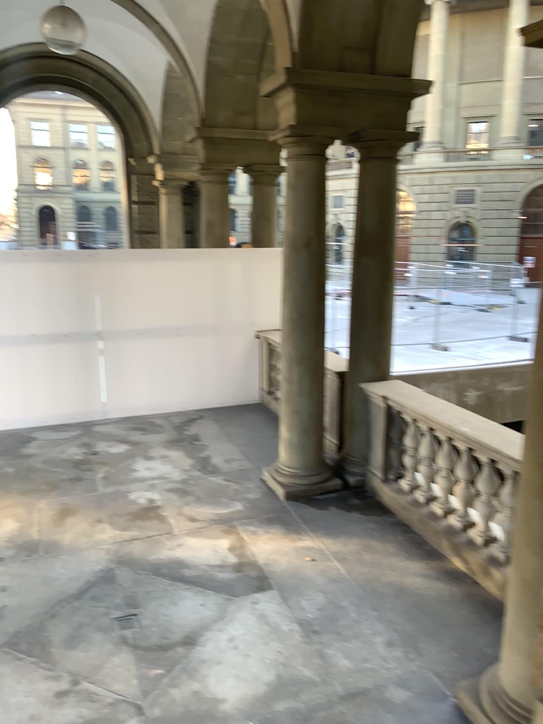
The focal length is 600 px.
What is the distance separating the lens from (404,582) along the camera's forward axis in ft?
13.3

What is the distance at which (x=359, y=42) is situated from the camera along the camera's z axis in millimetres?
4738

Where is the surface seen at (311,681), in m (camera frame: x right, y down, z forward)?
(0.21, 1.72, 3.17)

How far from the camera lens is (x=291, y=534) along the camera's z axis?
15.4ft

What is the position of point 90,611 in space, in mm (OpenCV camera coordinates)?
(-1121, 1601, 3756)

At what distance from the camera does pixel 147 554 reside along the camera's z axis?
438cm

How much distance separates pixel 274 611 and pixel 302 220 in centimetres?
299

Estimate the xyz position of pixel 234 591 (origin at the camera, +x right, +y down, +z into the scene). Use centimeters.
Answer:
(-23, 156, 396)

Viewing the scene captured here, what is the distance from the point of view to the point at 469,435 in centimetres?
413

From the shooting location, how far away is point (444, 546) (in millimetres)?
4359

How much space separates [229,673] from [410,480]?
7.47 feet

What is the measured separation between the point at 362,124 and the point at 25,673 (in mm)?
4475

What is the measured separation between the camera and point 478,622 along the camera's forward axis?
3627 millimetres

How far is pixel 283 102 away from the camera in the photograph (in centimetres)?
488

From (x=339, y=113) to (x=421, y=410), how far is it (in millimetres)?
2467

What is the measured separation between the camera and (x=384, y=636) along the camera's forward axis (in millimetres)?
3523

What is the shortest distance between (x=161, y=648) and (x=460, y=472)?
7.56 ft
